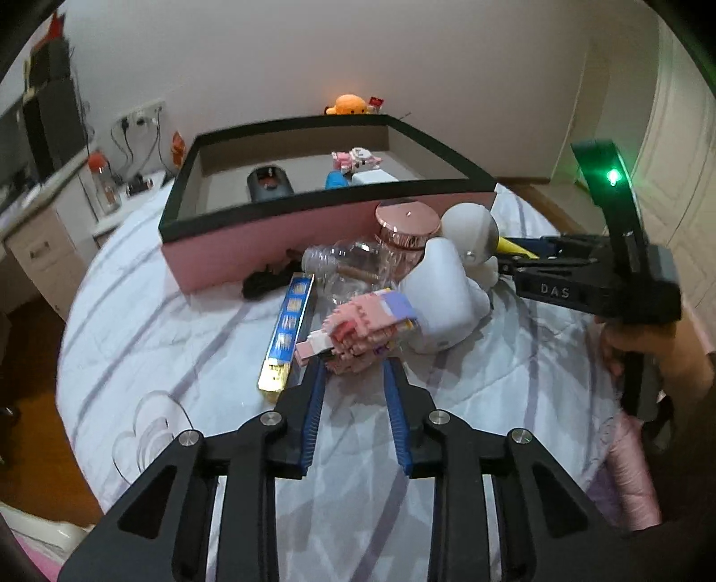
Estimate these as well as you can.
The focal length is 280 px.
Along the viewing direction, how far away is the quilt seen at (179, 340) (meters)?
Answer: Roughly 0.151 m.
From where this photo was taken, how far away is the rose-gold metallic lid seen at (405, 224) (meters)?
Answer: Approximately 0.167 m.
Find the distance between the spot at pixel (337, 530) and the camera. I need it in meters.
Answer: About 0.091 m from the camera.
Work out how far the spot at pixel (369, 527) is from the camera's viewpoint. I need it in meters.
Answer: It's about 0.092 m away.
